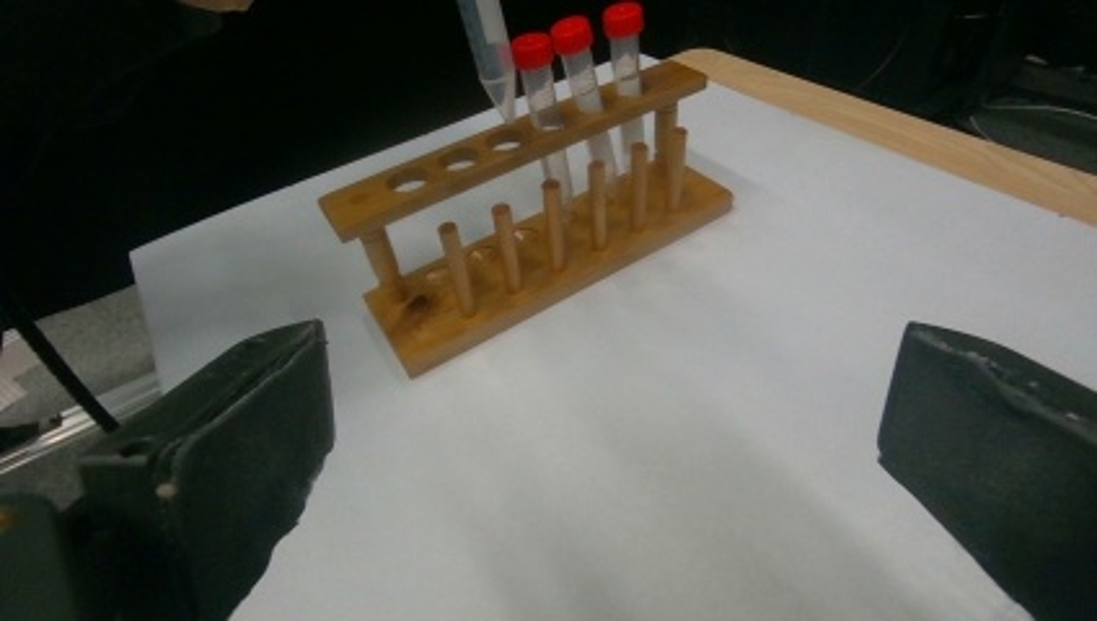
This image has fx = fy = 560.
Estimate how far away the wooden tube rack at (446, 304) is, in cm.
32.5
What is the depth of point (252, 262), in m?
0.399
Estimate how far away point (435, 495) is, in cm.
25.6
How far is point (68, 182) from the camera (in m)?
1.032
